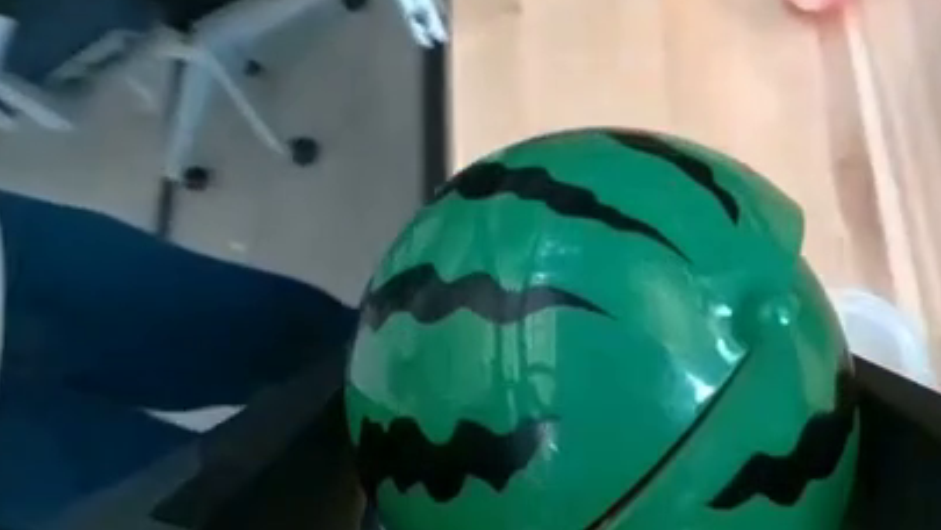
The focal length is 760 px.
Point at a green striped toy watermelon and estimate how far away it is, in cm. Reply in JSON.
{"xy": [605, 428], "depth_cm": 6.5}
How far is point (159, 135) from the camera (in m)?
2.104
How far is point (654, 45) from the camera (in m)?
0.401
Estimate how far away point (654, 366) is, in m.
0.066
